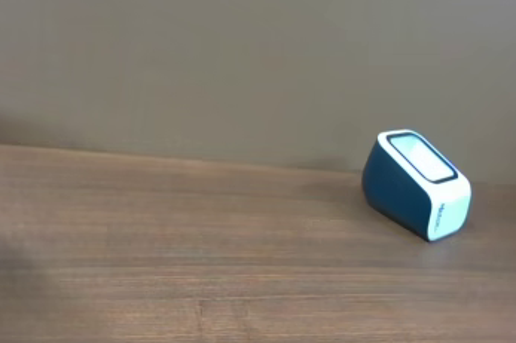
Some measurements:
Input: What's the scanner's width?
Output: Close to 13.3 cm.
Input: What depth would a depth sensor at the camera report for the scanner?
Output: I'd estimate 53.3 cm.
